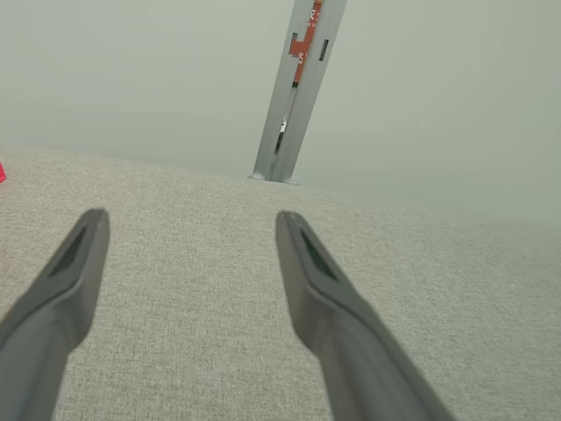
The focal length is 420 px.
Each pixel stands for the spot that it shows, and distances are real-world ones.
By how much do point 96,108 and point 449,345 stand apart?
0.655m

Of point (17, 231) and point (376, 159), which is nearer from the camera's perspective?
point (17, 231)

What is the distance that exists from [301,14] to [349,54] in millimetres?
109

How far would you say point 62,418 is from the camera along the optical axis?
18.6 centimetres

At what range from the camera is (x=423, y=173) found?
895 mm

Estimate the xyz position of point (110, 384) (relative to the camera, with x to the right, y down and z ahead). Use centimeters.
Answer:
(-8.9, 9.4, 20.9)

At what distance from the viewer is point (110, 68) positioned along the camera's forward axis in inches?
26.63

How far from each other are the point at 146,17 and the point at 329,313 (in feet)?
2.304

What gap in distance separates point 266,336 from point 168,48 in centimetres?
57.4

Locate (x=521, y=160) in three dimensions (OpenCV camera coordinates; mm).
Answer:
(455, -98, 918)

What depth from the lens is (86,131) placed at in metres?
0.722

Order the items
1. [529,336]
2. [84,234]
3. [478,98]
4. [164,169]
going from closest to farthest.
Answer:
[84,234] → [529,336] → [164,169] → [478,98]

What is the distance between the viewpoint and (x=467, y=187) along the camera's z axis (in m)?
0.930

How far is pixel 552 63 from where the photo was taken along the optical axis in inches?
32.57

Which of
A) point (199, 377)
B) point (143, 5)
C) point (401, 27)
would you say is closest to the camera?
point (199, 377)

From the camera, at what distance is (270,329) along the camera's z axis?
276 mm

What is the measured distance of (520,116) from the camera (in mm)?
869

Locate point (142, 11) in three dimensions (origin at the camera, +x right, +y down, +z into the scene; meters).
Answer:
(-0.222, -0.332, 0.643)

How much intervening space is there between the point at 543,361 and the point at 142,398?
0.275 m

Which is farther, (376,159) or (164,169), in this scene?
(376,159)

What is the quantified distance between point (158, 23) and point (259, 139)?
0.279 m

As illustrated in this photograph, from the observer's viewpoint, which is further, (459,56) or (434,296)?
(459,56)

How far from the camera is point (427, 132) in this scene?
0.850 metres
